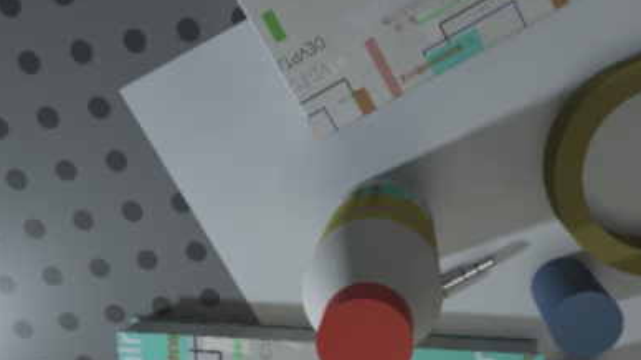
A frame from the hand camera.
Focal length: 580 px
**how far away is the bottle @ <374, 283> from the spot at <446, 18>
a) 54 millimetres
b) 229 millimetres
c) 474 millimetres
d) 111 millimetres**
d

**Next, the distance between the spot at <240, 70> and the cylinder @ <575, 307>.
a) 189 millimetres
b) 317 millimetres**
a

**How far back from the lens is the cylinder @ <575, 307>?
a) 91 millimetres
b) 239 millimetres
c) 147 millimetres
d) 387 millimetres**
b

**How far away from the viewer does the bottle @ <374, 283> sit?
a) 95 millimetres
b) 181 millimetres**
b

